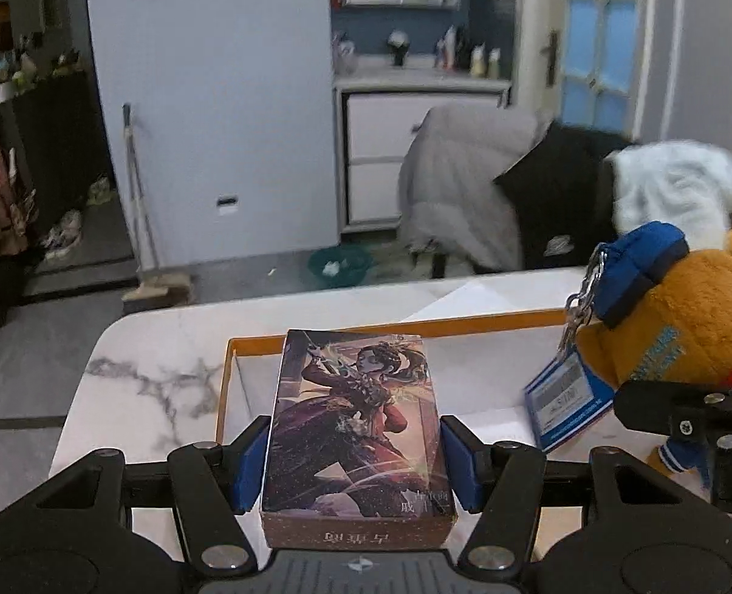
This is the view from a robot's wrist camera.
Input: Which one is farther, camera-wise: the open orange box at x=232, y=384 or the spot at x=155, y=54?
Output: The spot at x=155, y=54 is further.
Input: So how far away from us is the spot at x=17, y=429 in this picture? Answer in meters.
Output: I'd say 1.127 meters.
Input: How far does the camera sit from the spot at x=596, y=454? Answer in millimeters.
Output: 87 millimeters or so.
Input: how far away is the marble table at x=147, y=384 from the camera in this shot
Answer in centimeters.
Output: 39.8 centimeters.
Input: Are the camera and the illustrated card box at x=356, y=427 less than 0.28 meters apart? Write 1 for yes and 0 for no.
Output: 1
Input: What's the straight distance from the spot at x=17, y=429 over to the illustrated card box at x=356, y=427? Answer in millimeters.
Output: 1577 millimeters
